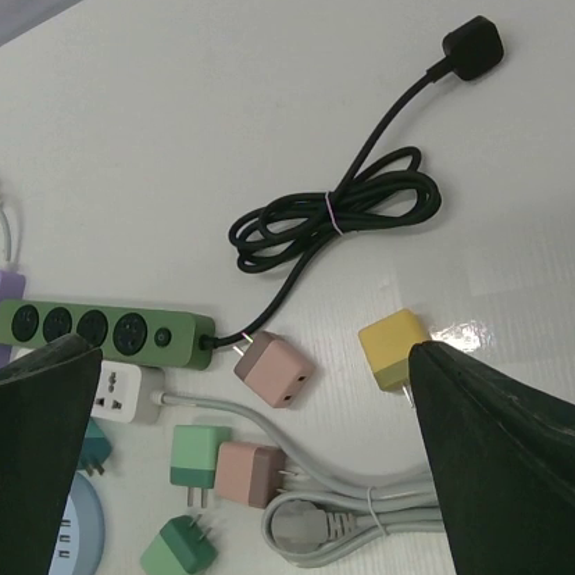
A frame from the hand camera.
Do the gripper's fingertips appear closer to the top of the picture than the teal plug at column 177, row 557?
yes

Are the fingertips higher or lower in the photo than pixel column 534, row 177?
lower

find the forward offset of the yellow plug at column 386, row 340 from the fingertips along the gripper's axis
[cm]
12.0

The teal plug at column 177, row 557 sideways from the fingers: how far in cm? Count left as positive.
6.0

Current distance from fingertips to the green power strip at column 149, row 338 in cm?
32.0

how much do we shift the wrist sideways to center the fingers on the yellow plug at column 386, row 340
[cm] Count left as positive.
-8.6

